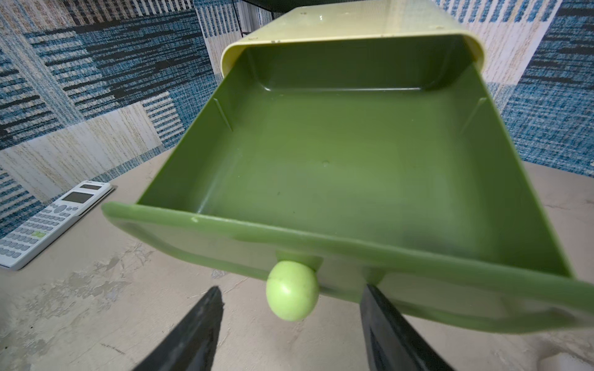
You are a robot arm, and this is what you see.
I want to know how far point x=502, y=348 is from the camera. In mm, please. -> 196 millimetres.
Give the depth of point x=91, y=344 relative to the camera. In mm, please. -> 231 millimetres.
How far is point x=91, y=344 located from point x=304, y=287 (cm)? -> 29.6 centimetres.
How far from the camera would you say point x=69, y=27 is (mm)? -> 382 millimetres.
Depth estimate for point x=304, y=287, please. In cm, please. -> 9.2 centimetres.
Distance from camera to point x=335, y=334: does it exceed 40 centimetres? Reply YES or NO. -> NO.
